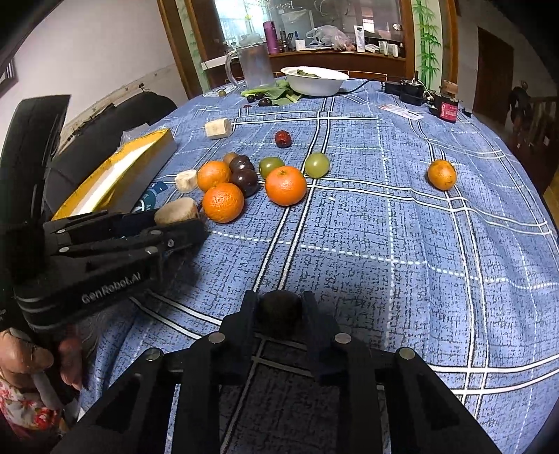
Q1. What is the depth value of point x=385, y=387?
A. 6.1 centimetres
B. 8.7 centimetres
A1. A

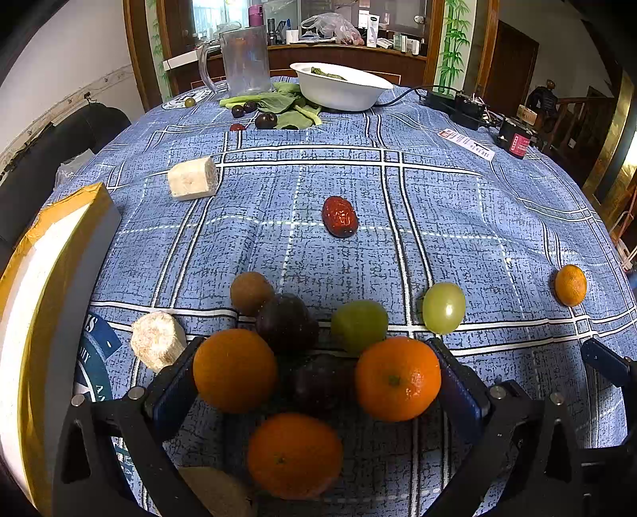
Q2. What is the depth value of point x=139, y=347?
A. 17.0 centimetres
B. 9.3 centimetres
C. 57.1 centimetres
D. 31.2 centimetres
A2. B

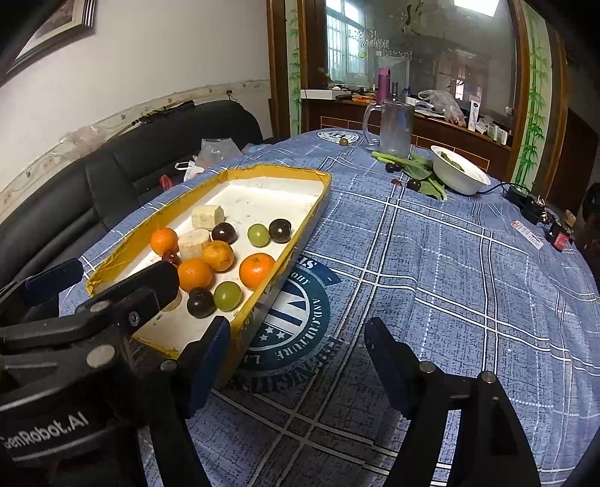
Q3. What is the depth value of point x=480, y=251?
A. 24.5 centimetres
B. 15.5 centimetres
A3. A

